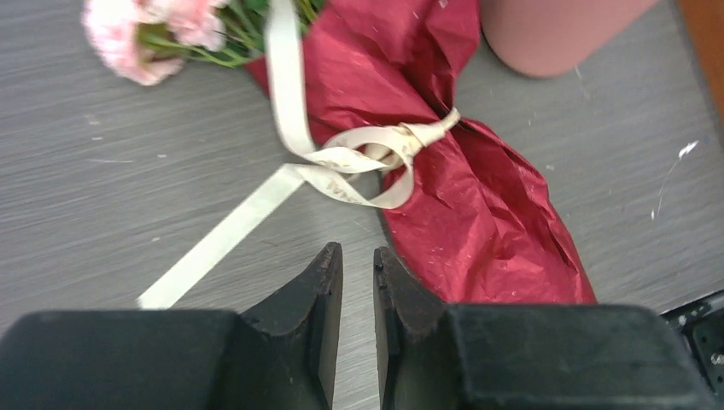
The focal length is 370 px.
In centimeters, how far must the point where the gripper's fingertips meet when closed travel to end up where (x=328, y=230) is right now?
18.7

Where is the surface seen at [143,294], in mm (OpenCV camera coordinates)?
(-183, 73, 307)

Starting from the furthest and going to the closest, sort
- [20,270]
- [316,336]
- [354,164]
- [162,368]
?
1. [20,270]
2. [354,164]
3. [316,336]
4. [162,368]

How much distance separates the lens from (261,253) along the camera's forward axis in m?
0.324

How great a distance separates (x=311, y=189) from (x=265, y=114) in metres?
0.082

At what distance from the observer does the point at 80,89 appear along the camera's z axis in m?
0.320

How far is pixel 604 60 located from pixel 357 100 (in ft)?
0.997

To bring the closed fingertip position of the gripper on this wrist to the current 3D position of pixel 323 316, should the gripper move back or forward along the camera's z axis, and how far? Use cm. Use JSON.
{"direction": "back", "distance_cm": 6.8}

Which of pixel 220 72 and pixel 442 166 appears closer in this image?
pixel 442 166

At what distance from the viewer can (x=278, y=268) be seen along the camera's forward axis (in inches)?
12.79

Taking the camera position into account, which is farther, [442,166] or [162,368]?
[442,166]

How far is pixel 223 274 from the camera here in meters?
0.318

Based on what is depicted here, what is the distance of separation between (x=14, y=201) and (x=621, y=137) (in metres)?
0.576

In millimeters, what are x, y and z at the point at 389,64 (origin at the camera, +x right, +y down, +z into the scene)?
(22, -111, 286)

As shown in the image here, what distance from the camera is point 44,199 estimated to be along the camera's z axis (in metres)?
0.305

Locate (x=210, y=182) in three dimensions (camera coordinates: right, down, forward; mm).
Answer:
(-134, -22, 326)

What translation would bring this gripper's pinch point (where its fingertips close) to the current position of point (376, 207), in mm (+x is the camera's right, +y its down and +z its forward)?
(15, -18, 161)

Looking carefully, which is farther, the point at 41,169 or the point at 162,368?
the point at 41,169

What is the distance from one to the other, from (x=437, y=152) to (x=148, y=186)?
0.250m

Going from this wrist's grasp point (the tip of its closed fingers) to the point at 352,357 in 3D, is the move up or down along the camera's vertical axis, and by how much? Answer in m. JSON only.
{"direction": "down", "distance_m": 0.114}

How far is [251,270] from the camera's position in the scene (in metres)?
0.321

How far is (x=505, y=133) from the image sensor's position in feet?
1.222

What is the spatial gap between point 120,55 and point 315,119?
155 mm

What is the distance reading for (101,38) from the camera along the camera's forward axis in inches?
10.84

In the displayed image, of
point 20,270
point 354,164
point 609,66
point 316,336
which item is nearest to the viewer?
point 316,336

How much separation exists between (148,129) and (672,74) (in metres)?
0.551

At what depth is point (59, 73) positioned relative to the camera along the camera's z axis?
12.56 inches
